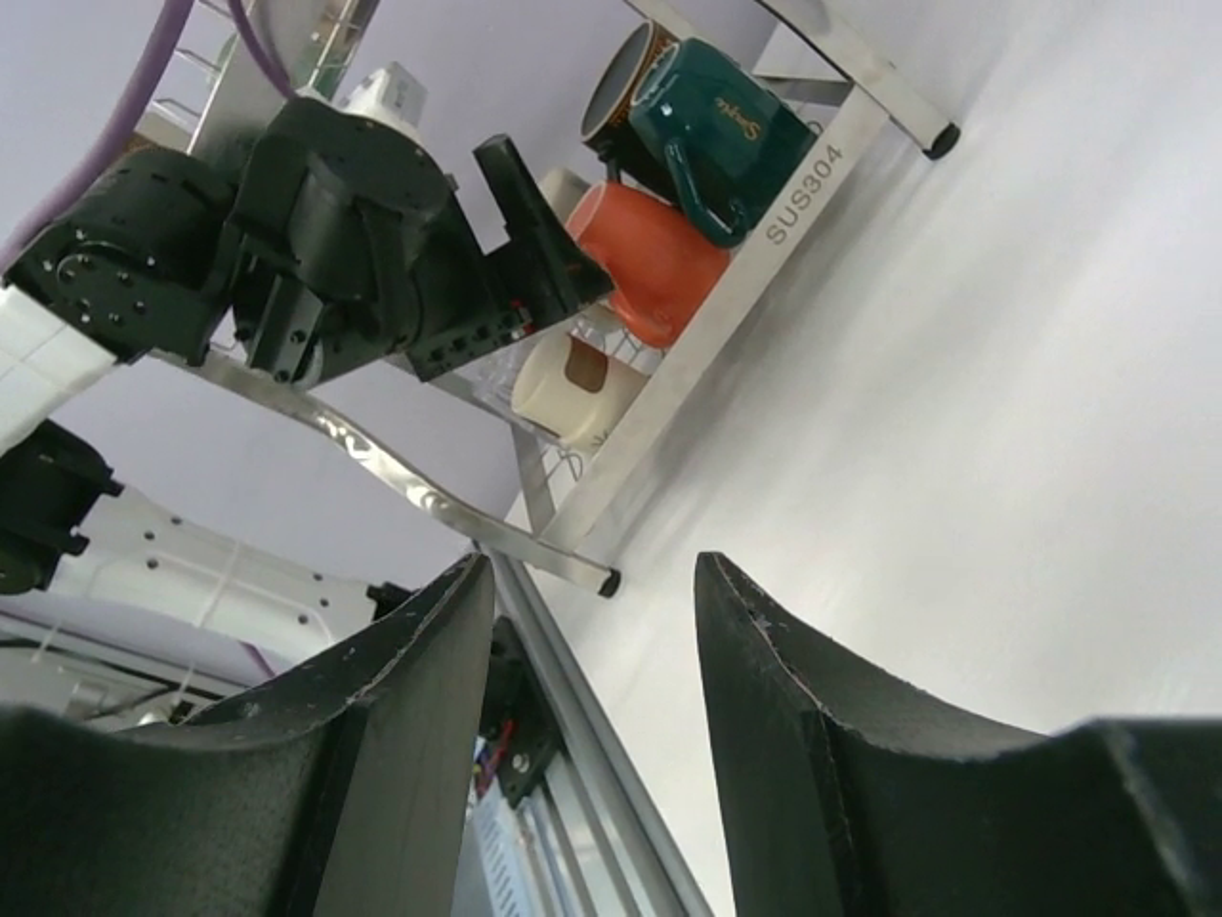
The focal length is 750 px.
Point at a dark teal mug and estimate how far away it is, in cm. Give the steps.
Location: (728, 138)
Edge pixels: (674, 181), (755, 82)
Apparent span = √((755 − 674)² + (181 − 82)²) = 128 px
Real span ≈ 8.0 cm
Depth = focal length × real span / apparent span = 750 × 8.0 / 128 = 46.9 cm
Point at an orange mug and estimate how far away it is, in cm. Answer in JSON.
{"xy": [663, 266], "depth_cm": 50.7}
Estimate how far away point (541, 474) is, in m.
0.61
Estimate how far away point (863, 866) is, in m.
0.06
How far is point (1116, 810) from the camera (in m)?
0.03
